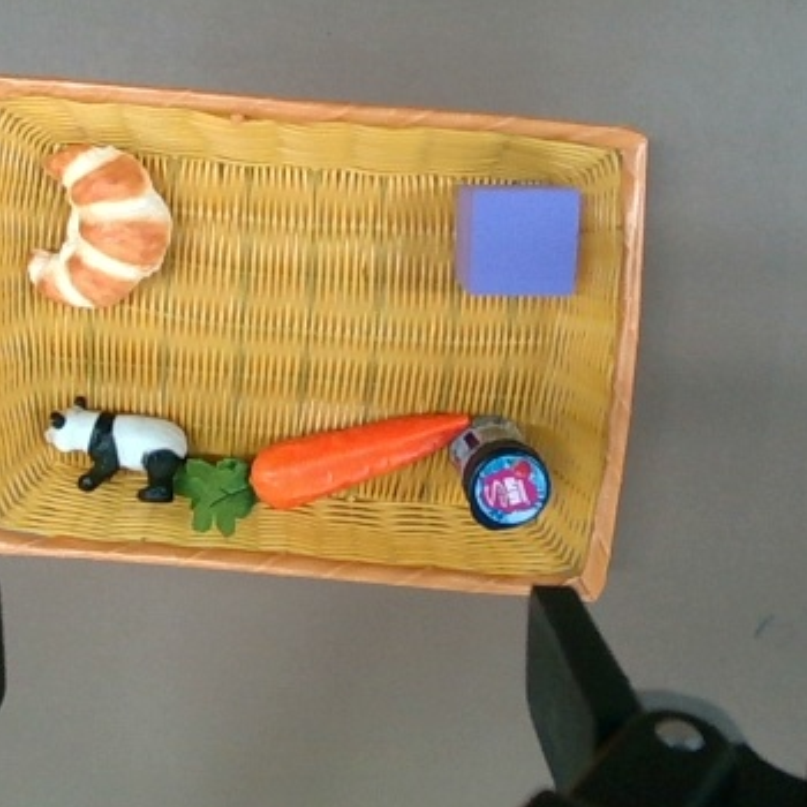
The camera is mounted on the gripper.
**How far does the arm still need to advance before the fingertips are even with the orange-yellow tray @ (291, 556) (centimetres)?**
About 37.0 cm.

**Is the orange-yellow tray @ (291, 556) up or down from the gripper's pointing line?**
Down.

